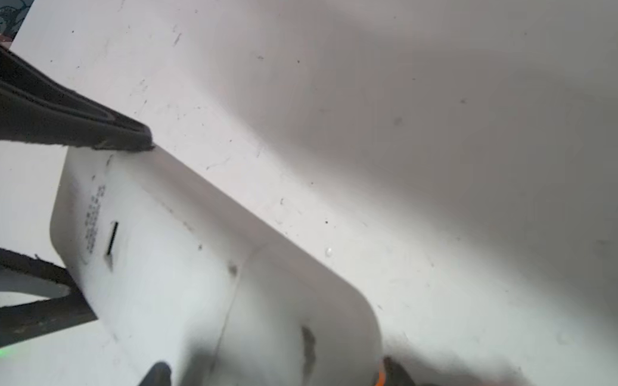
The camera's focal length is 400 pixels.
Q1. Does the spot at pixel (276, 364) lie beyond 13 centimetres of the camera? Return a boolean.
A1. false

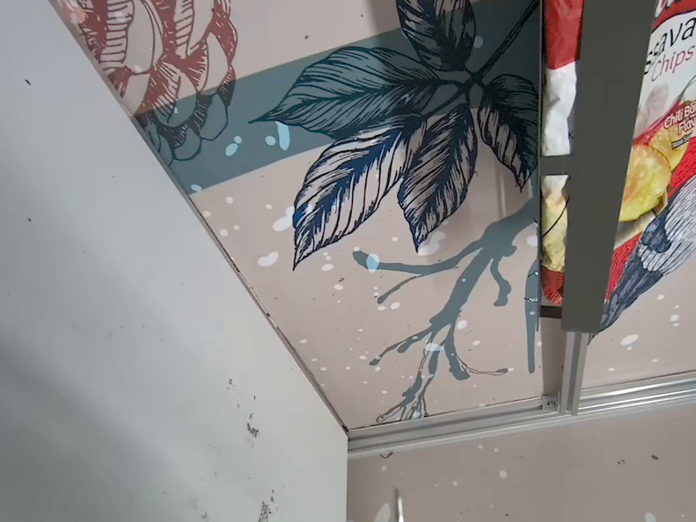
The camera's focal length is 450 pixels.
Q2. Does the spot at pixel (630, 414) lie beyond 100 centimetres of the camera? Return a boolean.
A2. false

